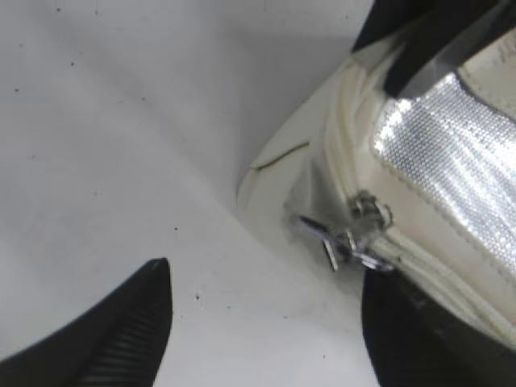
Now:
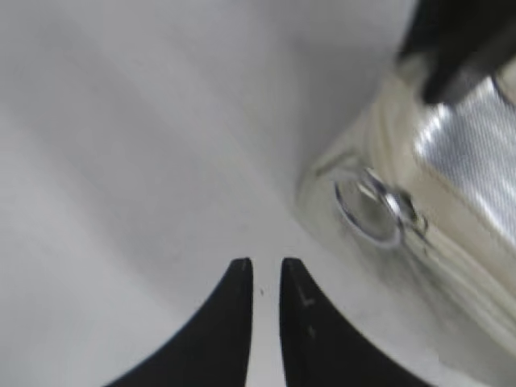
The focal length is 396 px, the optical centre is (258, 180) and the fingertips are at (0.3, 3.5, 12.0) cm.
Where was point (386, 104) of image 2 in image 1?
[345, 95]
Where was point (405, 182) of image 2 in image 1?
[367, 184]
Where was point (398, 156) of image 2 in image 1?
[358, 154]
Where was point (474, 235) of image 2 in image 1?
[441, 238]
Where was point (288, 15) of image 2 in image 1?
out of view
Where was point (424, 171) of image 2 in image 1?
[384, 169]
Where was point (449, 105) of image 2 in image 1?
[411, 97]
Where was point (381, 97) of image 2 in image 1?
[340, 88]
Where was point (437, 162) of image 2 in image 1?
[398, 158]
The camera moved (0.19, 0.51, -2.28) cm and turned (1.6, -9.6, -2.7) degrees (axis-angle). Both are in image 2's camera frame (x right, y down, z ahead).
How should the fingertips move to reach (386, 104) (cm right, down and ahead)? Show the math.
Match in image 1: (345, 95)
Lens distortion: small
With the camera's turn undone = (345, 95) rotated by (-1.6, 9.6, 2.7) degrees = (421, 108)
Parallax in x = 421 - 386 = 35 px
Pixels from centre = 421 - 258 = 163 px
Depth = (focal length * move right - pixels from centre * move ahead) / parallax = (396 * 0.19 - 163 * (-2.28)) / 35 = (75.24 - (-371.64)) / 35 = 446.88 / 35 = 12.8 cm
Right of the camera = (x - centre x) * depth / focal length = (386 - 258) * 12.8 / 396 = 4.1 cm
Down from the camera = (y - centre y) * depth / focal length = (104 - 180) * 12.8 / 396 = -2.5 cm
From the fingertips = (right, down, depth) - fingertips = (4.1, -2.5, 12.8) - (0.3, 3.5, 12.0) = (3.8, -6.0, 0.8) cm
Between the fingers? no
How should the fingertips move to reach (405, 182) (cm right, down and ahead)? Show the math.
Match in image 1: (367, 184)
Lens distortion: small
With the camera's turn undone = (367, 184) rotated by (-1.6, 9.6, 2.7) degrees = (442, 203)
Parallax in x = 442 - 405 = 37 px
Pixels from centre = 442 - 258 = 184 px
Depth = (focal length * move right - pixels from centre * move ahead) / parallax = (396 * 0.19 - 184 * (-2.28)) / 37 = (75.24 - (-419.52)) / 37 = 494.76 / 37 = 13.4 cm
Right of the camera = (x - centre x) * depth / focal length = (405 - 258) * 13.4 / 396 = 5.0 cm
Down from the camera = (y - centre y) * depth / focal length = (182 - 180) * 13.4 / 396 = 0.1 cm
From the fingertips = (right, down, depth) - fingertips = (5.0, 0.1, 13.4) - (0.3, 3.5, 12.0) = (4.7, -3.4, 1.4) cm
Between the fingers? no
